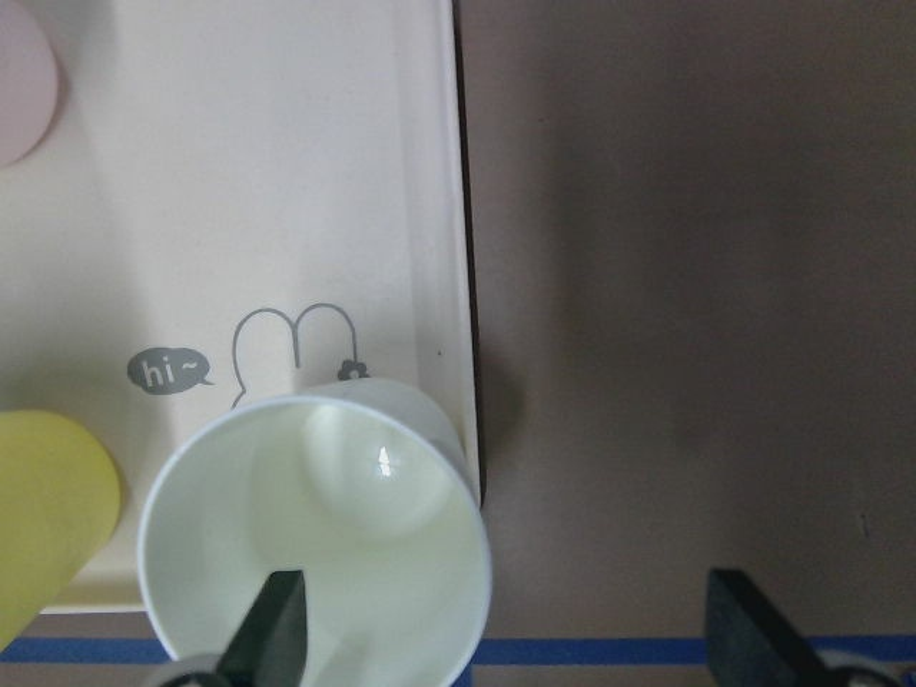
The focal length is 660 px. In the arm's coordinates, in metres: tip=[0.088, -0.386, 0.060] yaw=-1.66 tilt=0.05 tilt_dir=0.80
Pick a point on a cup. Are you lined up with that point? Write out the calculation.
Cup: at (338, 480)
Spot straight below the gripper: (507, 497)
Offset right in the image ≈ -0.058 m
Offset up in the image ≈ 0.007 m
Image right, in the arm's axes = (cos(yaw), sin(yaw)) = (cos(-1.66), sin(-1.66)) = (-0.089, -0.996)
Image up, in the arm's axes = (-sin(yaw), cos(yaw)) = (0.996, -0.089)
Move = offset right × image right + offset up × image up = -0.058 × (-0.089, -0.996) + 0.007 × (0.996, -0.089) = (0.012, 0.057) m
Target = tip + move = (0.088, -0.386) + (0.012, 0.057) = (0.100, -0.329) m
Distance to move = √(0.012² + 0.057²) = 0.058 m
Lined up (within 0.02 m)? 0.058 ≥ 0.02, so no
